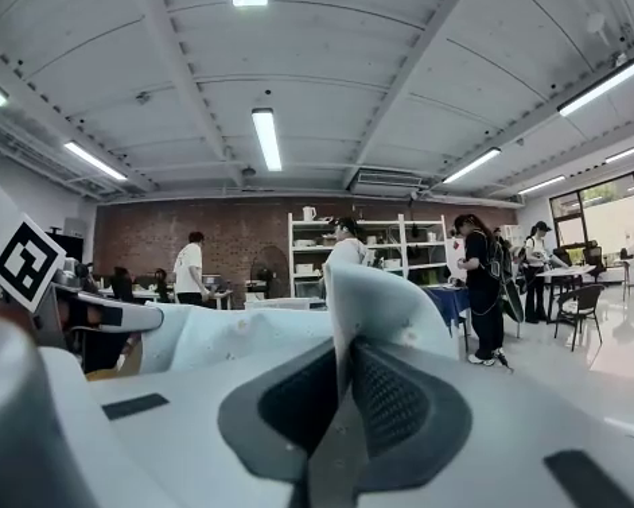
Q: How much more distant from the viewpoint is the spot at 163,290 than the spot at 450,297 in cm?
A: approximately 97 cm
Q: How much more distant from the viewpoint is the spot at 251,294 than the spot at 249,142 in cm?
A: approximately 64 cm
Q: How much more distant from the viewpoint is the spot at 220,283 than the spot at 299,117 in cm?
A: approximately 126 cm
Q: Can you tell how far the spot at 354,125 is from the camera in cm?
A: approximately 236 cm
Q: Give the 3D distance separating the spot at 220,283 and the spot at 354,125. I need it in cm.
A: approximately 328 cm
